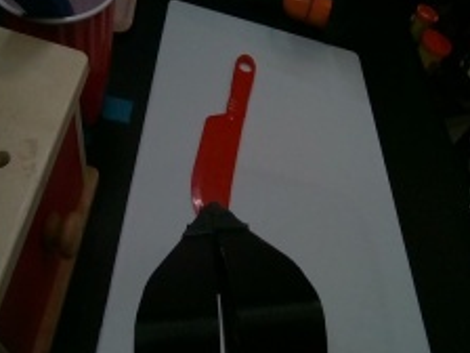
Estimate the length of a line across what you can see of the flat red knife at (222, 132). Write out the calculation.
Actual size ≈ 3.7 cm
Edges: (205, 129), (240, 137)
Apparent size = √((240 − 205)² + (137 − 129)²) = 36 px
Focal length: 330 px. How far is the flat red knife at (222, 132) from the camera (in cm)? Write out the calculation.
Distance from the camera = focal length × actual size / apparent size = 330 × 3.7 / 36 = 33.9 cm
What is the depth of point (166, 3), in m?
0.44
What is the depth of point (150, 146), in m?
0.33
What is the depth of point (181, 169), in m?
0.32
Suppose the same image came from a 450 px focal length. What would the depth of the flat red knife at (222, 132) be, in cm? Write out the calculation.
Distance from the camera = focal length × actual size / apparent size = 450 × 3.7 / 36 = 46.2 cm
